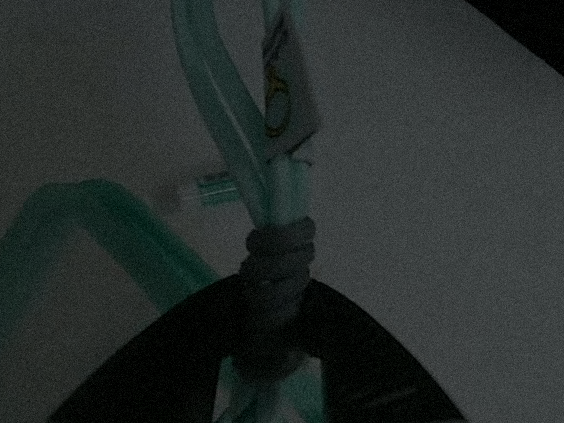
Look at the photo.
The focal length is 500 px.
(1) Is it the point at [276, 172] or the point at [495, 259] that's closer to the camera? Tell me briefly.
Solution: The point at [276, 172], by the look of it.
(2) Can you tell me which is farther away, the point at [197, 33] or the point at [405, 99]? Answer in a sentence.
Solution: My answer is the point at [405, 99].
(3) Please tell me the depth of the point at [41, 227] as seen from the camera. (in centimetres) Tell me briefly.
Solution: About 29.5 centimetres.
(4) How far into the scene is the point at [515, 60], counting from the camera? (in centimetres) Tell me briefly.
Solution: 39.2 centimetres from the camera.
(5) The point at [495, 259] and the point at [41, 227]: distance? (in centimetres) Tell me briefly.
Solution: Approximately 30.1 centimetres.
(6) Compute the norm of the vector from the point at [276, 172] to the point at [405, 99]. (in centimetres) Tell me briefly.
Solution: About 27.0 centimetres, straight-line.
